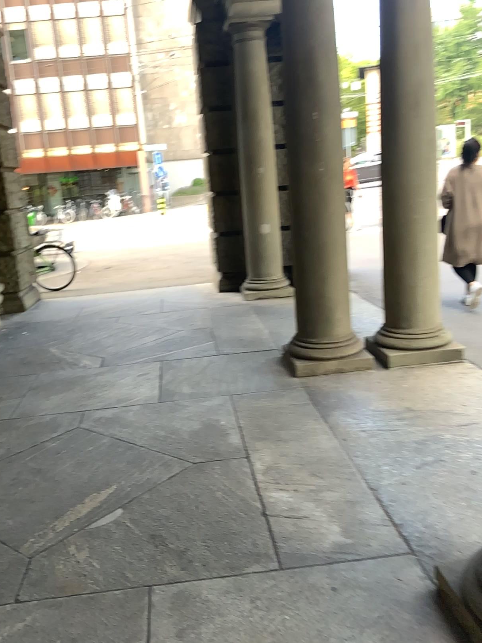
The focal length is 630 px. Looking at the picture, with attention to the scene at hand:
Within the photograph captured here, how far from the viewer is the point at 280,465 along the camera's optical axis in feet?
10.6

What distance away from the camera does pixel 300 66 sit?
421cm

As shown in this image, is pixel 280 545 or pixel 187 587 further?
pixel 280 545

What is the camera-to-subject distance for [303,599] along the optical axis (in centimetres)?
222

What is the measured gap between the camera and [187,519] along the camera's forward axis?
2.78 meters

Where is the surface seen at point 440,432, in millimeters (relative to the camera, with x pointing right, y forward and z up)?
(1078, 3476, -601)

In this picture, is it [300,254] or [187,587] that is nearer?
[187,587]

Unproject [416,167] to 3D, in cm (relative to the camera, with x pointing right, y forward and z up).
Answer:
(125, 452, 109)

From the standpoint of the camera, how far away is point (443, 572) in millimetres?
2157

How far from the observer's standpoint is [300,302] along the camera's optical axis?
15.4ft

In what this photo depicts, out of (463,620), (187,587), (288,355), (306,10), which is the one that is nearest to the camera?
(463,620)

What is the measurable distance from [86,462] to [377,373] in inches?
84.9

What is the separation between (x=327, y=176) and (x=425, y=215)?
81 cm

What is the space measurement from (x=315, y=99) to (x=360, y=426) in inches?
87.3

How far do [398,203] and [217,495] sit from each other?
2.61 meters

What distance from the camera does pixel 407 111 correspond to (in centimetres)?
444

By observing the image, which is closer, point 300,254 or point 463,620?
point 463,620

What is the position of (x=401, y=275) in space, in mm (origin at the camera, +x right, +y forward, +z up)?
(1183, 4689, 342)

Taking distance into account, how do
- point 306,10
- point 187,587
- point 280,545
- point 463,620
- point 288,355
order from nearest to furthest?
point 463,620 < point 187,587 < point 280,545 < point 306,10 < point 288,355

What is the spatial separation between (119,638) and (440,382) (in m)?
2.85

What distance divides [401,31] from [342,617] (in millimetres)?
3718

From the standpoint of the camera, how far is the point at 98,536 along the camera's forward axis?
2.68 meters

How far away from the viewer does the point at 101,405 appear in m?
4.23
